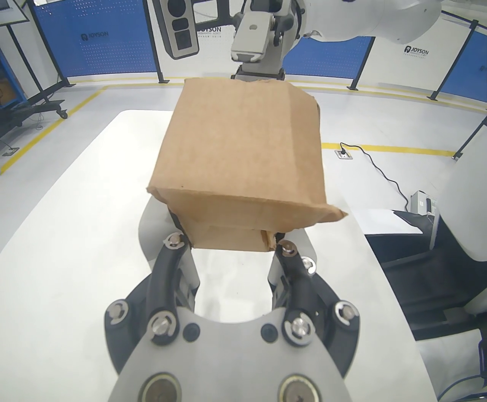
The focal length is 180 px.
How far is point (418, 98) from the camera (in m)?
2.61
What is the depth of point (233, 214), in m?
0.08
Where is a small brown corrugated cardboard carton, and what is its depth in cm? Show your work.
Location: (239, 168)
Edge pixels: (156, 162), (322, 167)
Size in the image = sqrt((322 - 156)^2 + (167 - 162)^2) = 166 px
Physical size ≈ 7.2 cm
Distance from the camera = focal length * physical size / size in the image = 180 * 7.2 / 166 = 7.8 cm
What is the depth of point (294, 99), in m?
0.09
